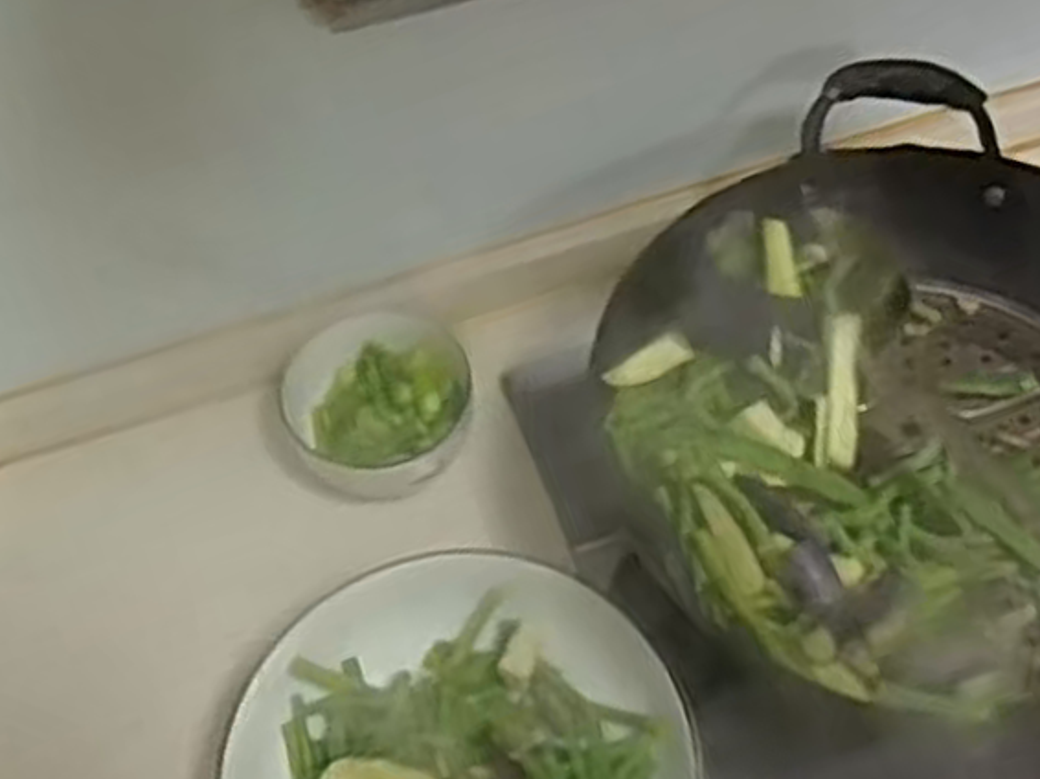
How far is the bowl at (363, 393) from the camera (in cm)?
77.1
